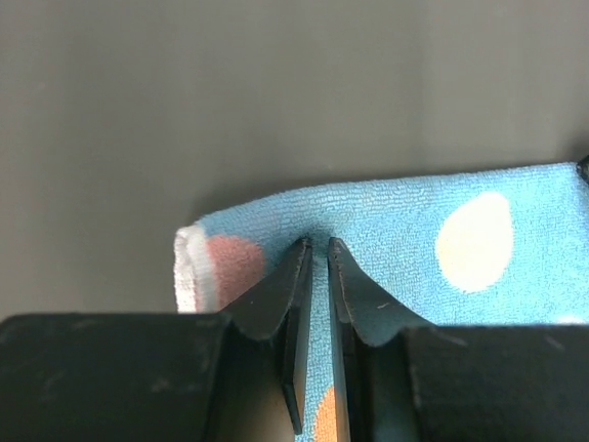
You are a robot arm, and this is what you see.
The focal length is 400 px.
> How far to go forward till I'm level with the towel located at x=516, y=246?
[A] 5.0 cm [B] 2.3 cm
[B]
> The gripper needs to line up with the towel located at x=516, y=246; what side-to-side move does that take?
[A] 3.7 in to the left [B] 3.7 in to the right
[B]
